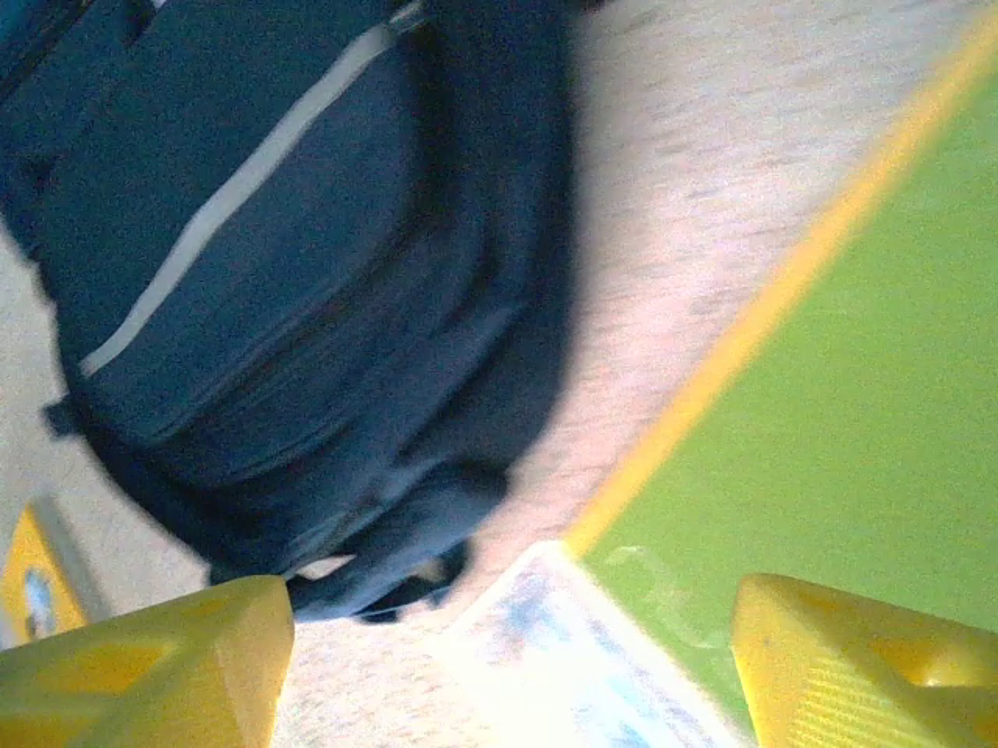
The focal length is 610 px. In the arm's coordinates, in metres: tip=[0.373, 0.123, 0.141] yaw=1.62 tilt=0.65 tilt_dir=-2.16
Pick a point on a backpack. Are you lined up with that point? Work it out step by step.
Backpack: pixel (289, 211)
Spot straight below the gripper: (712, 453)
Gap right in the image ~ -0.130 m
Gap up in the image ~ 0.083 m
Image right, in the arm's axes = (cos(yaw), sin(yaw)) = (cos(1.62), sin(1.62)) = (-0.049, 0.999)
Image up, in the arm's axes = (-sin(yaw), cos(yaw)) = (-0.999, -0.049)
Move = gap right * image right + gap up * image up = -0.130 * (-0.049, 0.999) + 0.083 * (-0.999, -0.049) = (-0.077, -0.134) m
New position = tip + move = (0.373, 0.123) + (-0.077, -0.134) = (0.296, -0.011) m
Length of the move = sqrt((-0.077)**2 + (-0.134)**2) = 0.155 m
Lined up (within 0.02 m)? 0.155 >= 0.02, so no
